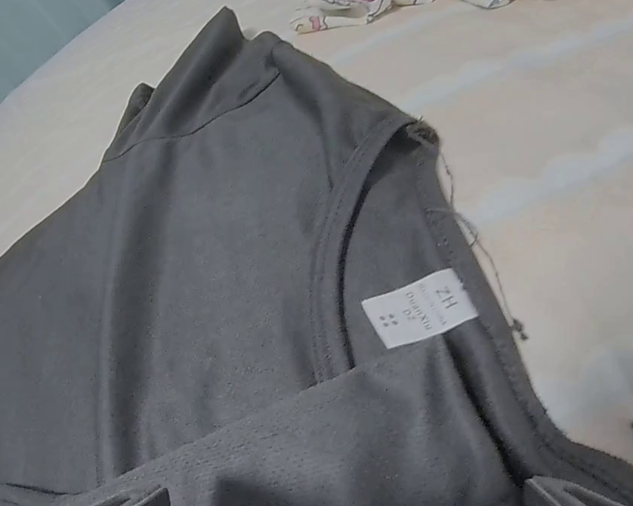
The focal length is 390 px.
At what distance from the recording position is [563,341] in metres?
0.107

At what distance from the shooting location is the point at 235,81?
0.904 ft

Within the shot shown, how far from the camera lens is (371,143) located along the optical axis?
0.165 meters

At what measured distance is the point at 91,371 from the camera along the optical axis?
17.6 centimetres

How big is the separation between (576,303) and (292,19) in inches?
11.62

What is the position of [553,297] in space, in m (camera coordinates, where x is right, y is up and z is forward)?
(0.078, -0.014, 0.116)

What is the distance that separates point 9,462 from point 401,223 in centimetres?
24.4

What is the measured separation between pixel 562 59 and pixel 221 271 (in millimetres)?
203

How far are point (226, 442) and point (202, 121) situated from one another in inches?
8.65

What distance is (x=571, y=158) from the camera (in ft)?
0.463

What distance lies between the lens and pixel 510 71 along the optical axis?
18.1cm

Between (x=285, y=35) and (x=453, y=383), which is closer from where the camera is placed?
(x=453, y=383)

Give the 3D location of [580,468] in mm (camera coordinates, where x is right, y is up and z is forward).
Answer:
(71, -57, 82)

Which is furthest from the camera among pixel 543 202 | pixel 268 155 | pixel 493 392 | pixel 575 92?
pixel 268 155

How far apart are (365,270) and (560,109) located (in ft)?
0.388

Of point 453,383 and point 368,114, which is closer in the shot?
point 453,383

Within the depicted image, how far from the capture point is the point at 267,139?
0.724 feet

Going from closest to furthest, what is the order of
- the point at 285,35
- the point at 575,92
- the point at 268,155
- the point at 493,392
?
the point at 493,392 < the point at 575,92 < the point at 268,155 < the point at 285,35

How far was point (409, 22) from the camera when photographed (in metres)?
0.242

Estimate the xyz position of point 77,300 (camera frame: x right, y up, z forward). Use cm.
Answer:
(-14.4, -2.6, 21.4)

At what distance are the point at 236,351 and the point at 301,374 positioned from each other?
32mm

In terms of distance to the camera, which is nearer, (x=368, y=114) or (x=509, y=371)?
(x=509, y=371)

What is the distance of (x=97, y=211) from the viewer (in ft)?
0.841
